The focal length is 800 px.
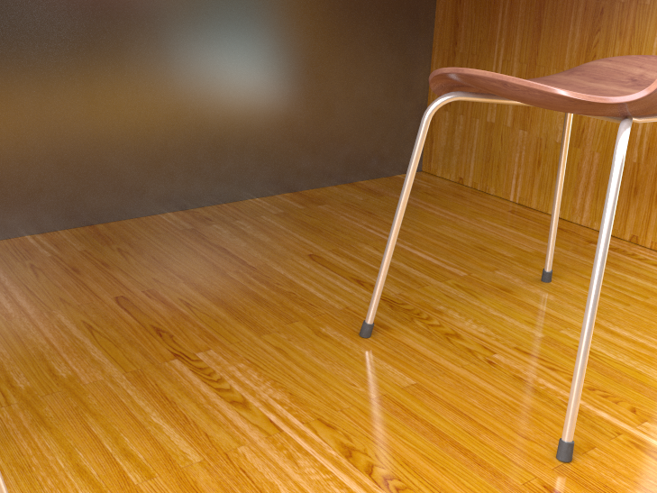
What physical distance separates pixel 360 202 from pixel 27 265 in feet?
2.43

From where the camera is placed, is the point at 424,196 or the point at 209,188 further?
the point at 424,196

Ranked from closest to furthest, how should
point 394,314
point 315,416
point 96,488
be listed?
point 96,488 → point 315,416 → point 394,314

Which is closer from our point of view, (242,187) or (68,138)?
(68,138)

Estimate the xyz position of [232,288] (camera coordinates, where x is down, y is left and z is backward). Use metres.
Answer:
(0.07, 0.16, -1.31)

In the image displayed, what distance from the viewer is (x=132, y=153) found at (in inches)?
62.3

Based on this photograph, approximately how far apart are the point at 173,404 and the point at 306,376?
0.59ft

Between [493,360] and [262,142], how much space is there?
84cm

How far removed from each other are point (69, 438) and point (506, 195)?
1.24 meters

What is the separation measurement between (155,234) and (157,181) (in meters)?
0.14

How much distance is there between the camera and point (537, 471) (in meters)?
0.87

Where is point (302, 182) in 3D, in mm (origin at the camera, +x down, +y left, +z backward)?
(-148, 61, -1854)

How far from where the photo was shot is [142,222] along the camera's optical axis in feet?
5.27

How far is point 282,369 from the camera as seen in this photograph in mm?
1065

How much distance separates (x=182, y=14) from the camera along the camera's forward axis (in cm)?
156

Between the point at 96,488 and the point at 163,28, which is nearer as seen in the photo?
the point at 96,488

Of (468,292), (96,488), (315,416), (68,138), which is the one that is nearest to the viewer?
(96,488)

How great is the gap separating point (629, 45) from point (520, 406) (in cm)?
86

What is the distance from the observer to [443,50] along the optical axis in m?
1.94

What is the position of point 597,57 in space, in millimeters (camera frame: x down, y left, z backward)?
(-377, -535, -1604)

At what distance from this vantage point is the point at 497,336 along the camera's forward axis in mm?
1187

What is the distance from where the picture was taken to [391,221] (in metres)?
1.68

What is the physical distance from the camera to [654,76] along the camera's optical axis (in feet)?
3.66
